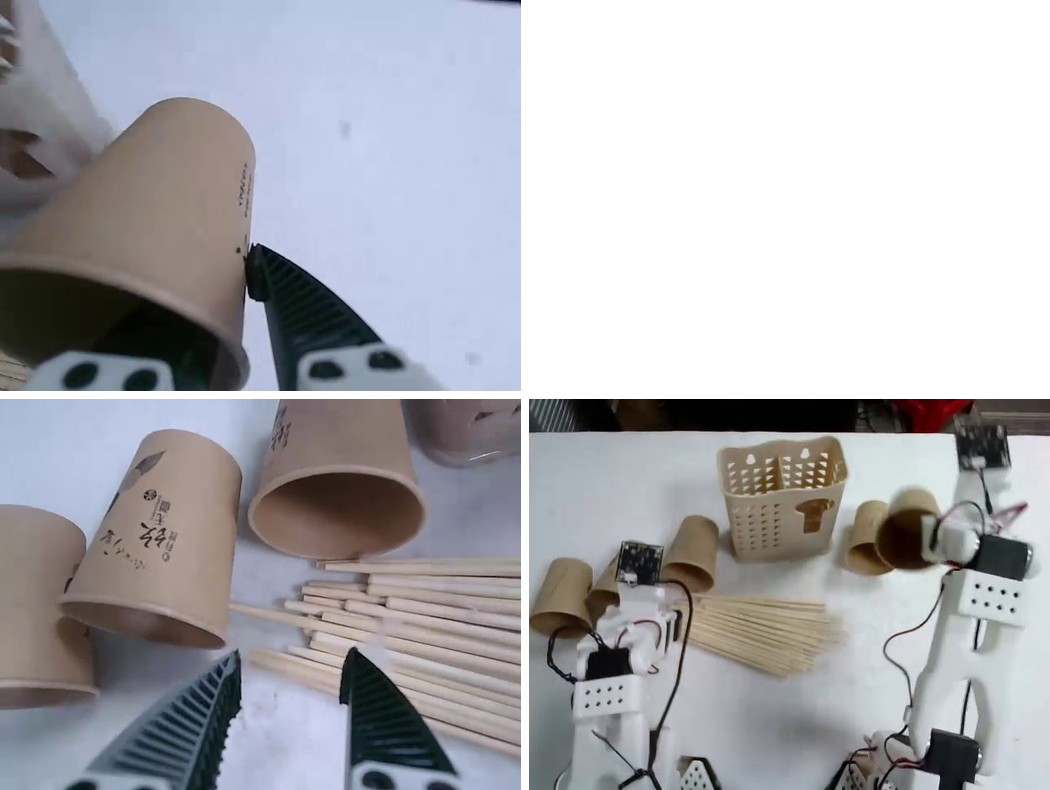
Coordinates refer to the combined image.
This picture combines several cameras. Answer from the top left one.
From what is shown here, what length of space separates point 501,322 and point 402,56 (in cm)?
26.4

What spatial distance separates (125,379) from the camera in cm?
7.2

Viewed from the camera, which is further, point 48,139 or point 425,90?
point 425,90

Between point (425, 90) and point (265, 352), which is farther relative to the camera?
point (425, 90)

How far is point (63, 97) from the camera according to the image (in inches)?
7.34

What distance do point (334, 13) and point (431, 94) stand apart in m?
0.127

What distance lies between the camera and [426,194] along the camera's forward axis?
338mm

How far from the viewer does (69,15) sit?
1.068 ft

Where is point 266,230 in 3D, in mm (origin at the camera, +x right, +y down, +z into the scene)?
(-2, 29, 309)

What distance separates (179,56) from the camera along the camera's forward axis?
0.334 metres

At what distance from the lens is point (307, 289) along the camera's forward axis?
108 mm

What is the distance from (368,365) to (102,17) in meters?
0.362

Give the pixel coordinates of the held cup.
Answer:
(154, 220)

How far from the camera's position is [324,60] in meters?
0.356

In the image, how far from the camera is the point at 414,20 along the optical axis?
384 mm

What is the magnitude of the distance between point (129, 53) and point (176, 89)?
52 mm

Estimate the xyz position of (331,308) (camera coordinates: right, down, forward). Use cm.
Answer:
(1.7, 3.0, 9.9)

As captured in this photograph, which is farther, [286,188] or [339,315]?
[286,188]
